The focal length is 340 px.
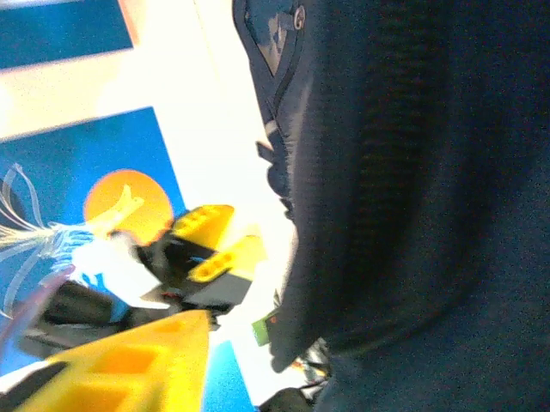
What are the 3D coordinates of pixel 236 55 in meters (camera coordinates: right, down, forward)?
(-0.057, -0.237, 0.527)

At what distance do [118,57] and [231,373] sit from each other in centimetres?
71.9

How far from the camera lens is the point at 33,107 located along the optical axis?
0.593m

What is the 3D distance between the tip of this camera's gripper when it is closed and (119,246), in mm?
219

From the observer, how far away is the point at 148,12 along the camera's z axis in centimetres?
64.4

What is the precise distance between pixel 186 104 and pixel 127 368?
67.9cm

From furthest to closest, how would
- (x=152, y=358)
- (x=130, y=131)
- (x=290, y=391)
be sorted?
(x=130, y=131) > (x=290, y=391) > (x=152, y=358)

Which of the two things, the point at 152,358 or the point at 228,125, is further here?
the point at 228,125

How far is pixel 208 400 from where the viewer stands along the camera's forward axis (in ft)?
2.512

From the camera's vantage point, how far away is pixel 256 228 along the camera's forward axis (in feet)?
2.503

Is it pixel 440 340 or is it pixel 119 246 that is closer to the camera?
pixel 440 340

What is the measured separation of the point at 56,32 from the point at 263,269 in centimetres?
61.8

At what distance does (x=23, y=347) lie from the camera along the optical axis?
0.301 m

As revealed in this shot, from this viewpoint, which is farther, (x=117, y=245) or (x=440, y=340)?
(x=117, y=245)

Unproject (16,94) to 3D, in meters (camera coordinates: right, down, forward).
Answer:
(-0.447, -0.194, 0.582)

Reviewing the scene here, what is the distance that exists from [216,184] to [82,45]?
35.5 centimetres

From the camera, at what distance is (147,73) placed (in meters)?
0.656

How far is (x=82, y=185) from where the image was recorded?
24.96 inches

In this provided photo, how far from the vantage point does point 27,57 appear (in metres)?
0.582

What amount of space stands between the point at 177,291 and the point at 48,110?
0.503 metres

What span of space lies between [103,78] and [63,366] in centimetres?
68.8

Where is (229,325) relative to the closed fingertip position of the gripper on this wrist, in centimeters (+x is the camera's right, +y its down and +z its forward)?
(-10.3, 24.1, 68.0)

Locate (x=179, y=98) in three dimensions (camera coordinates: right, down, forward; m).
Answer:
(-0.191, -0.219, 0.683)

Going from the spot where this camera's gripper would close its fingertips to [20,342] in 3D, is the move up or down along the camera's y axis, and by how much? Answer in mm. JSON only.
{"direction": "down", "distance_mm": 89}

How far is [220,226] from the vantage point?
1.159ft

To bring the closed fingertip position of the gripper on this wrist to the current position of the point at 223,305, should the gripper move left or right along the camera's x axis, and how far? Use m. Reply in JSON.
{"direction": "left", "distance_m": 0.049}

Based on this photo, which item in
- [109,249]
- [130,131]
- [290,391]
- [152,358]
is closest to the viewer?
[152,358]
